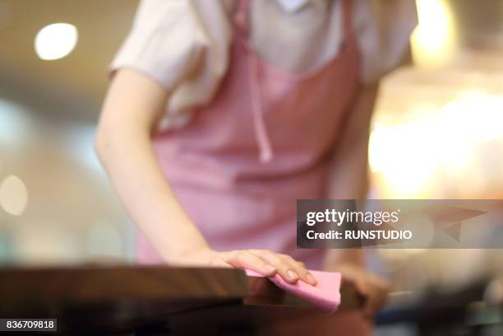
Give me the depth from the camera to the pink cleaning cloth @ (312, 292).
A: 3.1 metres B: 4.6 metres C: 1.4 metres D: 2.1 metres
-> C: 1.4 metres
